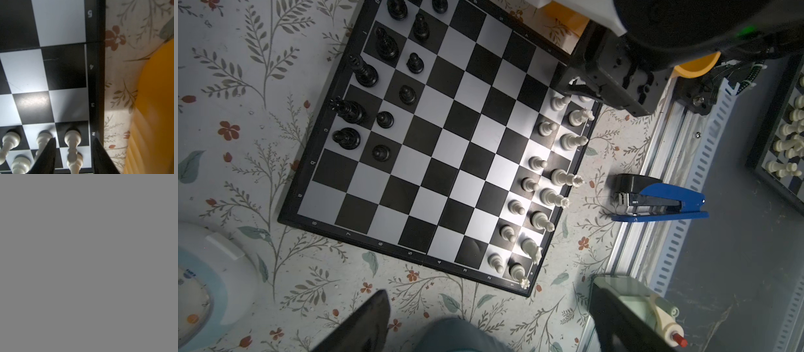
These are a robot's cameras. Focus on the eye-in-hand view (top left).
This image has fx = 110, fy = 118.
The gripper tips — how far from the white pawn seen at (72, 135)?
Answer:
1.0 cm
